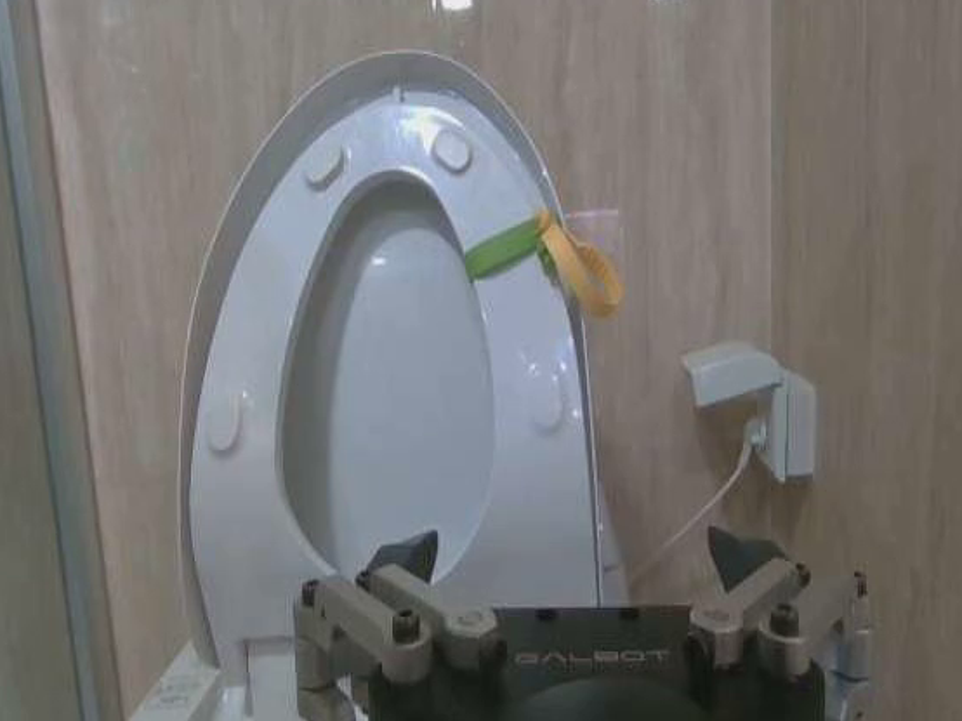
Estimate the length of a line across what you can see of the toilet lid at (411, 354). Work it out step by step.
Actual size ≈ 36.8 cm
Endpoints: (184, 373), (582, 340)
Size in the image = √((582 - 184)² + (373 - 340)²) = 399 px
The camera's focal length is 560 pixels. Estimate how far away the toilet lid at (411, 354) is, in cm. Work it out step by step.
Distance = focal length · actual size / size in the image = 560 · 36.8 / 399 = 51.6 cm
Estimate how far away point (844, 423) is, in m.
0.692
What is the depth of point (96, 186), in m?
0.818
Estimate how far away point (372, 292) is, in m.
0.560
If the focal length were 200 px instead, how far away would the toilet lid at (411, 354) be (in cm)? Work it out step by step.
Distance = focal length · actual size / size in the image = 200 · 36.8 / 399 = 18.4 cm
